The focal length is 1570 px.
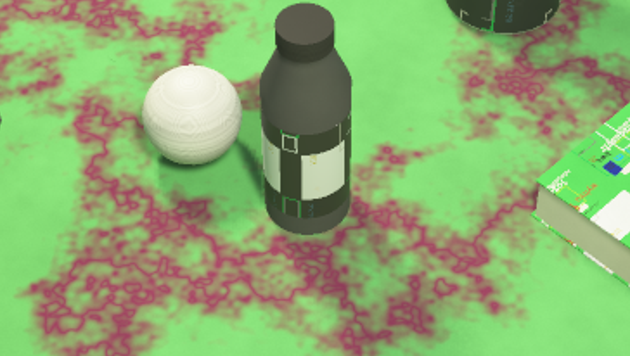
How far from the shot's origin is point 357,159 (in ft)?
2.977

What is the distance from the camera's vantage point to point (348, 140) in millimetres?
835

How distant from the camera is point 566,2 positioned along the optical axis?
99.0 centimetres

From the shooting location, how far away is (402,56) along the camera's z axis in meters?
0.961

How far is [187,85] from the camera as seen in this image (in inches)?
34.19

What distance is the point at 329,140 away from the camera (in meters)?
0.817

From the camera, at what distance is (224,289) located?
84.9 centimetres

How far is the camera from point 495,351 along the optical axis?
0.822 m
